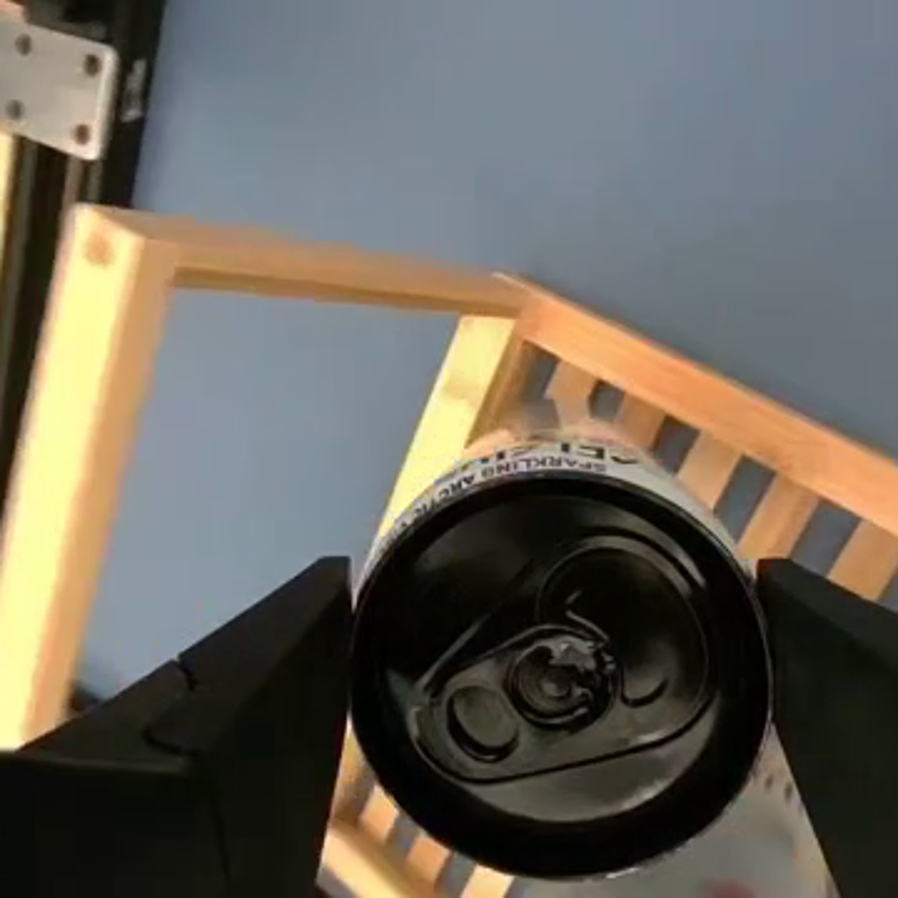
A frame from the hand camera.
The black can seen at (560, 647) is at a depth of 9.7cm.
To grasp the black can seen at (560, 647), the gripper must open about 5.3cm.
